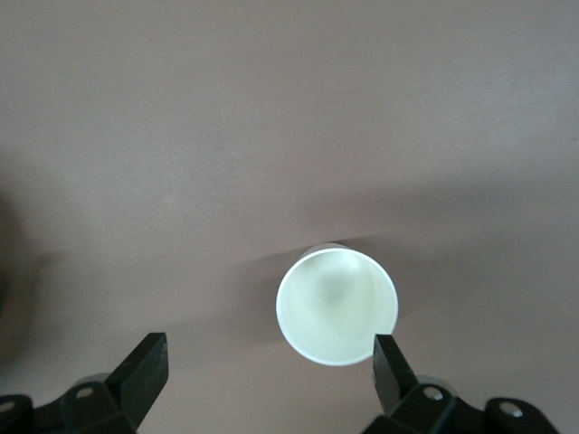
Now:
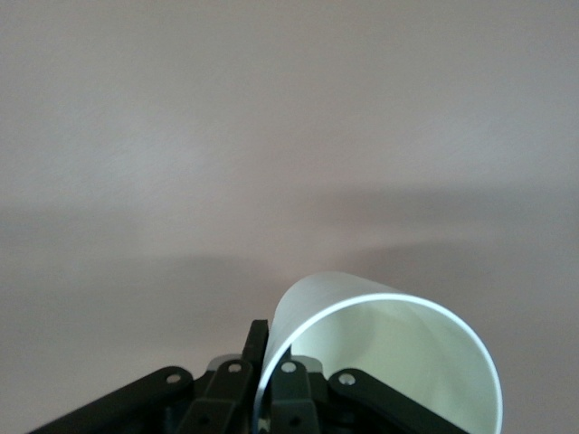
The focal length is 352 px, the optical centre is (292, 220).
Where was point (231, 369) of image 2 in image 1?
on the gripper
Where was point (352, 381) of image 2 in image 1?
on the gripper
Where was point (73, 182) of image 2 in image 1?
[164, 114]
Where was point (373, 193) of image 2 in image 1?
[451, 73]
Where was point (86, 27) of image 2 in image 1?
out of view
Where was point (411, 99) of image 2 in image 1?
out of view
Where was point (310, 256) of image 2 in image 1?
[399, 147]
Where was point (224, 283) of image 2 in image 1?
[320, 188]
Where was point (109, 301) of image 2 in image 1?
[213, 224]
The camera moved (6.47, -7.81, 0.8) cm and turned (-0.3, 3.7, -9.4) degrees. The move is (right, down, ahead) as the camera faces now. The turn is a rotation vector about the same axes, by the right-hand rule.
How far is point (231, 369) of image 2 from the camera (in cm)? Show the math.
Same point in image 1: it moves with the camera, so can't triangulate
Depth ≈ 11.9 cm
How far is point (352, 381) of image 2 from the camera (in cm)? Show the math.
Same point in image 1: it moves with the camera, so can't triangulate
Depth ≈ 10.9 cm
